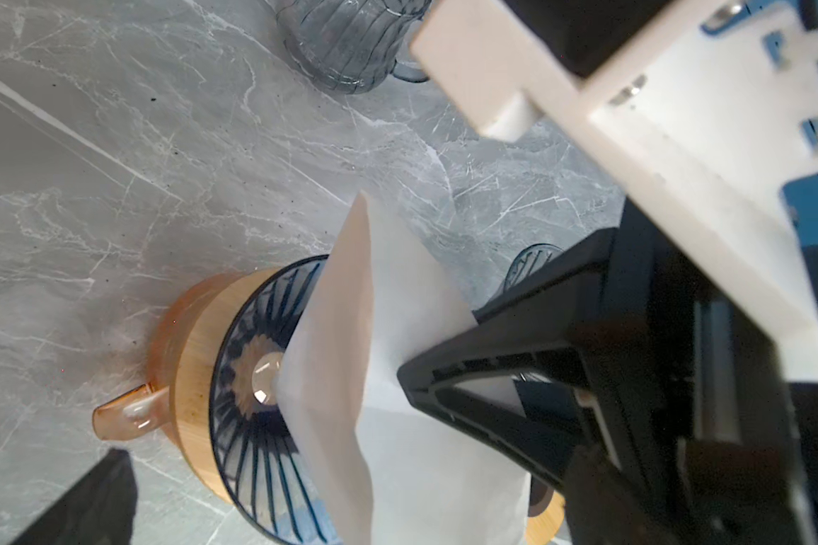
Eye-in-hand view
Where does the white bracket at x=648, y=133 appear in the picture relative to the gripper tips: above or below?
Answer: above
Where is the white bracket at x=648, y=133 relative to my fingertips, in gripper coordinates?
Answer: right: 2.1 in, up: 2.4 in and forward: 0.7 in
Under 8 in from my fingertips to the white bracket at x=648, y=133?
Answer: yes
